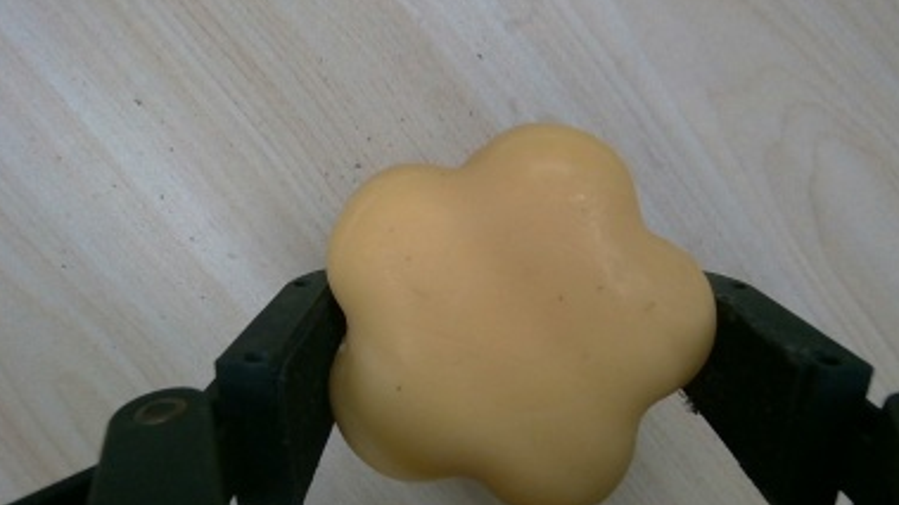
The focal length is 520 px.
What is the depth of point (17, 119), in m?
0.126
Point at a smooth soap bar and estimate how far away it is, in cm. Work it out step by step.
Pixel: (527, 309)
Opposite edges: (350, 324), (713, 316)
Size in the image = √((713 − 350)² + (324 − 316)²) = 363 px
True size ≈ 5.5 cm
Distance from the camera = focal length × true size ÷ size in the image = 520 × 5.5 ÷ 363 = 7.9 cm
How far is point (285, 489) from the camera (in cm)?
6.9
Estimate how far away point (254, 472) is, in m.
0.068
